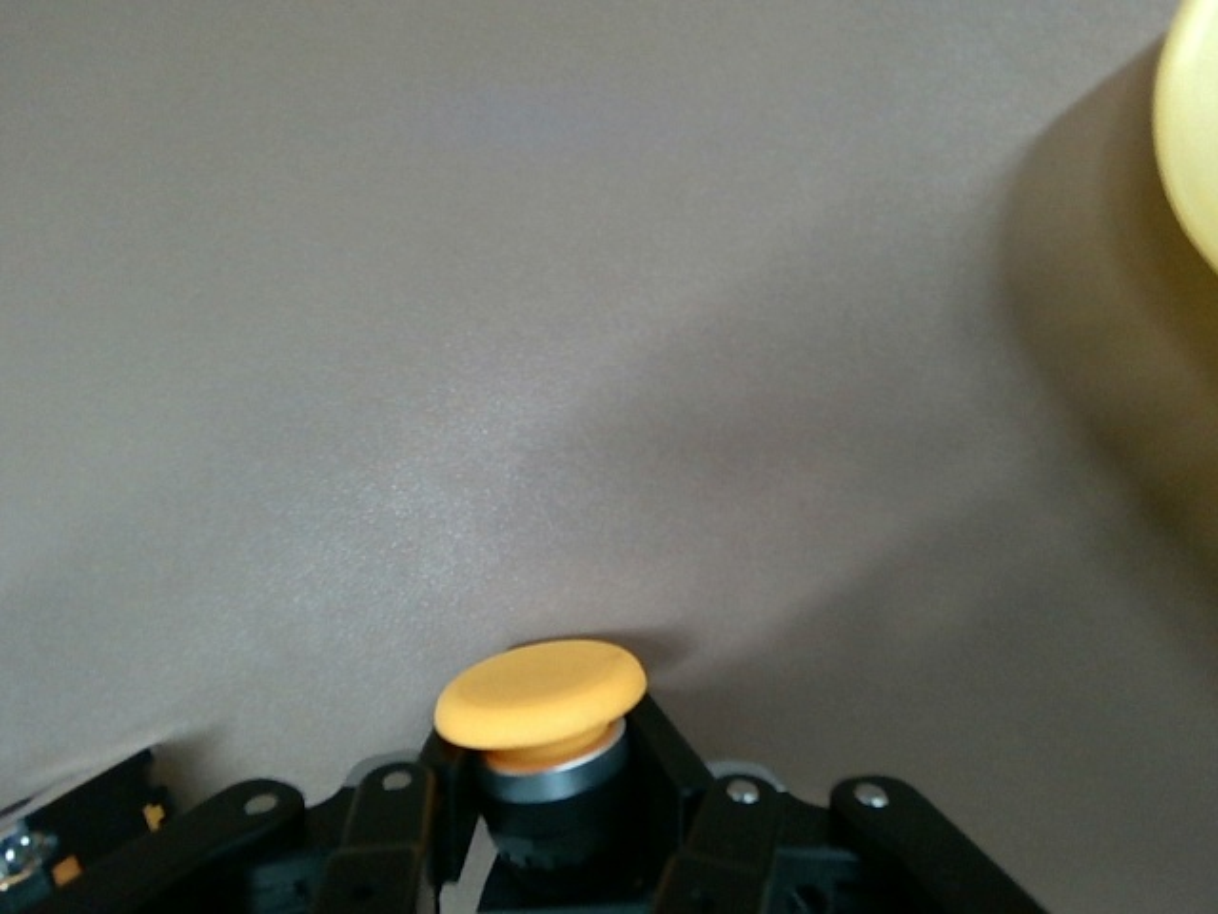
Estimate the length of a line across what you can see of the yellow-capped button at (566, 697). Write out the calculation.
Real size: about 3.8 cm
Edge pixels: (438, 733), (643, 676)
Apparent size = sqrt((643 - 438)^2 + (733 - 676)^2) = 213 px
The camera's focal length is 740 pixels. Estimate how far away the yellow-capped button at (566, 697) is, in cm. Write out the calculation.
Depth = focal length * real size / apparent size = 740 * 3.8 / 213 = 13.2 cm
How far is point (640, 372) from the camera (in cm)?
15.7
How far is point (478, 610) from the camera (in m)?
0.163
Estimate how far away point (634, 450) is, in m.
0.158
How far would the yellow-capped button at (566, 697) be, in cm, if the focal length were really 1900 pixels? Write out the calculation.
Depth = focal length * real size / apparent size = 1900 * 3.8 / 213 = 33.9 cm
